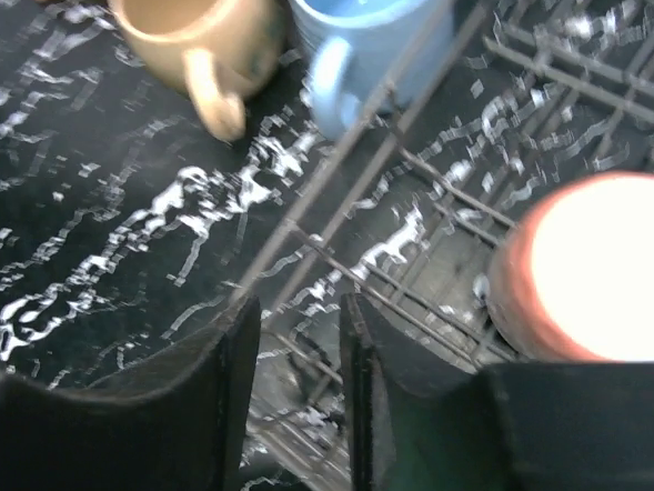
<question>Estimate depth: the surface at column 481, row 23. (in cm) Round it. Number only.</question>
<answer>31</answer>
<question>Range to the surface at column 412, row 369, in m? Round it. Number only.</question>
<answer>0.08</answer>
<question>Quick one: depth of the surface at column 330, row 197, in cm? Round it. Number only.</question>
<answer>31</answer>
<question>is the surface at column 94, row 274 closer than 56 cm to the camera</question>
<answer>yes</answer>
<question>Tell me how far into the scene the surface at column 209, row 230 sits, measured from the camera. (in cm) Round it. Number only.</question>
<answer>32</answer>
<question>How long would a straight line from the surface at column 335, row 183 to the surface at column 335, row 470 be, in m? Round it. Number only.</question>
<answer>0.19</answer>
